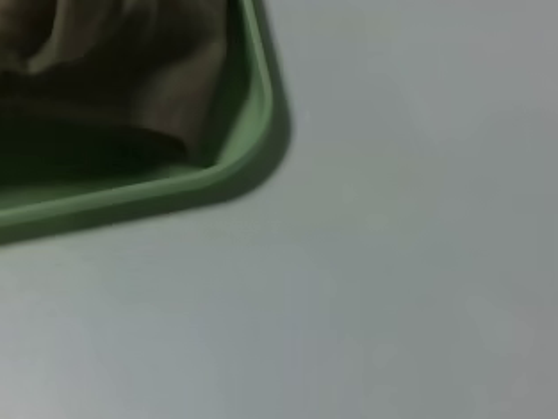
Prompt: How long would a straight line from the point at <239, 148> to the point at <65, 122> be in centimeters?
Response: 6.4 centimetres

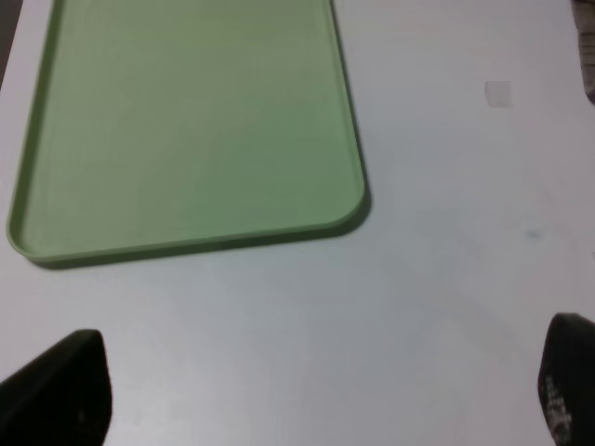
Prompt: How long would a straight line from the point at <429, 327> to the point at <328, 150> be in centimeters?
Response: 15.1 centimetres

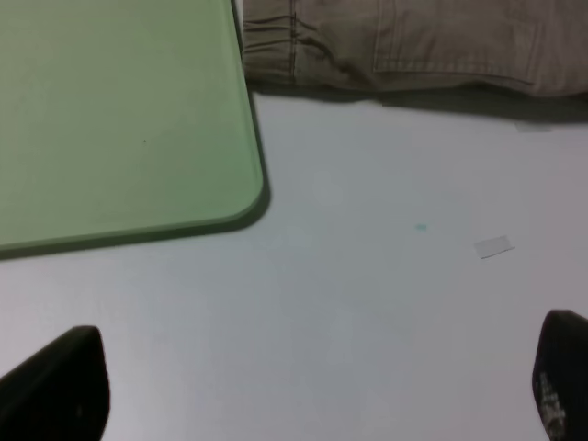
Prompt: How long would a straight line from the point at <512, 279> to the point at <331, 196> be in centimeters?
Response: 13.6 centimetres

